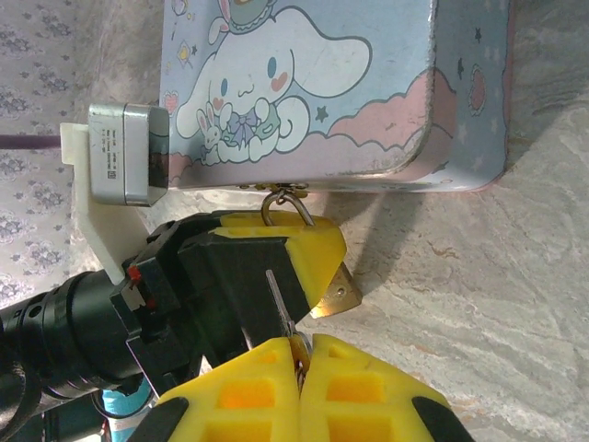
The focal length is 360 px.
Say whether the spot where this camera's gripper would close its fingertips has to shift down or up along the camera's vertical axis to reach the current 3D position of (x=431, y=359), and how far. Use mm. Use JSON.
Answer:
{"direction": "down", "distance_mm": 29}

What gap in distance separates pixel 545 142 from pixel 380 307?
0.104 m

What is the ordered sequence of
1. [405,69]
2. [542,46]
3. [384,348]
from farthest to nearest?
[384,348] > [542,46] > [405,69]

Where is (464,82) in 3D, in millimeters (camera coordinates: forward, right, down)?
(109, 52, -43)

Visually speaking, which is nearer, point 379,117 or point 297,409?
point 297,409

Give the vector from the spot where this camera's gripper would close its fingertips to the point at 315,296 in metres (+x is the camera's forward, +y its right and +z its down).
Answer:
(0.067, 0.008, -0.002)

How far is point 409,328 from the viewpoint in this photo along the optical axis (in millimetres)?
175

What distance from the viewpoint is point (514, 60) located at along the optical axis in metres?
0.146

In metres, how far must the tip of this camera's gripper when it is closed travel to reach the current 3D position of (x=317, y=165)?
0.062

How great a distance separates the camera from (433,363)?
165 mm

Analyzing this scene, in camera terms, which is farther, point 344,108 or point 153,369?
point 153,369

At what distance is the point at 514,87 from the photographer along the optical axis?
0.145m

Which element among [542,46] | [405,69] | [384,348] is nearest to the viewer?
[405,69]

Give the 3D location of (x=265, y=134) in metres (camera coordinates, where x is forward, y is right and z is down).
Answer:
(0.143, -0.012, -0.034)

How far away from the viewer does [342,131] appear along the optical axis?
0.373 feet

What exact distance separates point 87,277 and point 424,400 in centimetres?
17.0

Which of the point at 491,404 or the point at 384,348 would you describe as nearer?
the point at 491,404

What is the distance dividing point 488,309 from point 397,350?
0.050 metres

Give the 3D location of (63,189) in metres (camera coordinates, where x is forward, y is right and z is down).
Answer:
(0.715, -0.465, -0.065)

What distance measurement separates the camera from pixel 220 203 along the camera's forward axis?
0.302m

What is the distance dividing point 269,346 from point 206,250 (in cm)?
7.5

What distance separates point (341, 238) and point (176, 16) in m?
0.158

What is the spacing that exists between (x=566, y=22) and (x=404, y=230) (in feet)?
0.336

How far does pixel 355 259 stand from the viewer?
19.9cm

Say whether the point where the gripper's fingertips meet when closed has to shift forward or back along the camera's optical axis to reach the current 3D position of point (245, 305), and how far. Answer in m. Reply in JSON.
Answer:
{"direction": "forward", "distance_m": 0.062}

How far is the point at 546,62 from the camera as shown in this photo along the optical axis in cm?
13.8

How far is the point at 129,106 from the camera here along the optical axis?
0.149 meters
